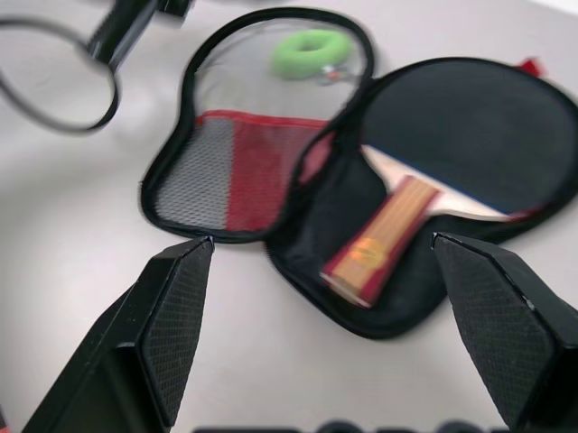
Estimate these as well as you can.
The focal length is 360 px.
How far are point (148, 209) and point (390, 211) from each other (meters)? Somewhere around 0.169 m.
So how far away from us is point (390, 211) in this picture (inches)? Approximately 8.8 in.
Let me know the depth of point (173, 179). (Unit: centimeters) About 27.0 cm.
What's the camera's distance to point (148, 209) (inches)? Point (148, 209) sits about 10.2 in away.
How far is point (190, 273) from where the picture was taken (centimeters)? Roughly 8.4 cm.
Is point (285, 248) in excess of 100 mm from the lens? yes
